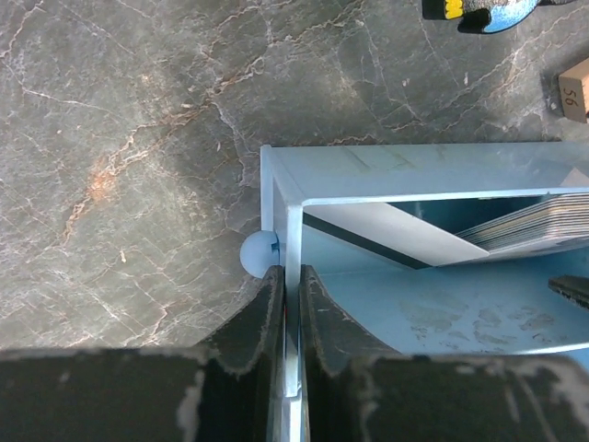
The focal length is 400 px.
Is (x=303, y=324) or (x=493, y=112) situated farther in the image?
(x=493, y=112)

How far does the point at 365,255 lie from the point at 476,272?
60mm

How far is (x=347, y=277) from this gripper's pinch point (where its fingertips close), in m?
0.06

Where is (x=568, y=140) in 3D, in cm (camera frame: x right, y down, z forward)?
(14.5, -4.3, 20.9)

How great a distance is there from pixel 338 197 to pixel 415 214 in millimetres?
99

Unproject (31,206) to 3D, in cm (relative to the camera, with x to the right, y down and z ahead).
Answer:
(-11.4, -0.6, 17.2)

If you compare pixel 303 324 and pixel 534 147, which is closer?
pixel 303 324

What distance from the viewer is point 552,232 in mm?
145

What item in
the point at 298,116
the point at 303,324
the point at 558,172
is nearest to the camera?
the point at 303,324

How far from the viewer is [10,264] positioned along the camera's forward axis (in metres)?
0.18

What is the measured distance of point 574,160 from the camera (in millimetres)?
168

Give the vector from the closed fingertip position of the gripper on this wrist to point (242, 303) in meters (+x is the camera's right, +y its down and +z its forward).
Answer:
(-0.027, 0.026, 0.067)

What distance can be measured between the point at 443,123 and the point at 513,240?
0.07m

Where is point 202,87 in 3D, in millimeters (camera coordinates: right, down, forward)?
(-38, -55, 164)

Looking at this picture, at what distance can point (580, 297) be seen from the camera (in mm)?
157

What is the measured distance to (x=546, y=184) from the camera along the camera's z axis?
5.31 inches

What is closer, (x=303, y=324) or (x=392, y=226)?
(x=303, y=324)

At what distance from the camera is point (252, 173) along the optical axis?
0.18 meters

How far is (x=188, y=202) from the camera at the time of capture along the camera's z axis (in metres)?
0.18

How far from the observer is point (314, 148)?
17.9 cm

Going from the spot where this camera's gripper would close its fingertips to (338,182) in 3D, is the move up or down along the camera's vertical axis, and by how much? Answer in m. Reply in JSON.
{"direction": "up", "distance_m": 0.032}

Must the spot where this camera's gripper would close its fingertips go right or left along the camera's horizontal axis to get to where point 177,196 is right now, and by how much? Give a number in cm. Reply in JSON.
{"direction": "left", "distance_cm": 5.3}

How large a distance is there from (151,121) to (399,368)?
159 millimetres

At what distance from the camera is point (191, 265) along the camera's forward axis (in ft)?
0.66

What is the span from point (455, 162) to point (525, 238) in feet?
0.13

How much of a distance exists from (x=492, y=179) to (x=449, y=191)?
0.03 meters

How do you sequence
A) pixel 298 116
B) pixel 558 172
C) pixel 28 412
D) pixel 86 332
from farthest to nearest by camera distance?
1. pixel 86 332
2. pixel 298 116
3. pixel 558 172
4. pixel 28 412
